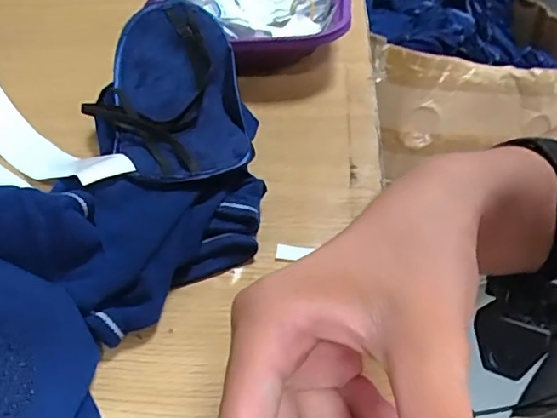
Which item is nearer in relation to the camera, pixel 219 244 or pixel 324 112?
pixel 219 244

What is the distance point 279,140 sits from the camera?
0.392 meters

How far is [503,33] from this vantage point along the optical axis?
1.278 meters

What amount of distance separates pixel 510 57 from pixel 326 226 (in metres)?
1.109

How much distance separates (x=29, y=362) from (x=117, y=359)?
0.041m

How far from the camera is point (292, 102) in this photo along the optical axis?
43.0 cm

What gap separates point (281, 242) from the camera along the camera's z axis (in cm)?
30.7

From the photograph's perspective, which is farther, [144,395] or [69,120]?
[69,120]

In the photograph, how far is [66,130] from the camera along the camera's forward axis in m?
0.410

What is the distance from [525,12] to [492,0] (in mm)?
80

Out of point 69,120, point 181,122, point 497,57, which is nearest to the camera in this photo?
point 181,122

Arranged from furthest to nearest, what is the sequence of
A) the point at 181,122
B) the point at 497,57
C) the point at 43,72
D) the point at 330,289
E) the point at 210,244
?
the point at 497,57 > the point at 43,72 > the point at 181,122 > the point at 210,244 > the point at 330,289

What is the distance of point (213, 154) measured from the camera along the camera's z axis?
0.316m

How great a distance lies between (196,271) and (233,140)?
91 mm

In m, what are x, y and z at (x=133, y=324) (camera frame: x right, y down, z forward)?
(-0.072, 0.058, 0.255)

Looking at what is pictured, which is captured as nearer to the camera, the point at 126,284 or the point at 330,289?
the point at 330,289

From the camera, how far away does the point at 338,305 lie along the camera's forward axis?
17.1 centimetres

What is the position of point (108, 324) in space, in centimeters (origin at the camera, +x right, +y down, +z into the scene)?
(-8.3, 5.7, 24.9)

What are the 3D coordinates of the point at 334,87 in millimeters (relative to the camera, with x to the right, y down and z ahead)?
(45, -99, 443)

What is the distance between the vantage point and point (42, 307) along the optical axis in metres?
0.238

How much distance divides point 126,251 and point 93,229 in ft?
0.071

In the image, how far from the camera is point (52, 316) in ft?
0.779

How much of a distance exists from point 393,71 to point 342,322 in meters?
0.801
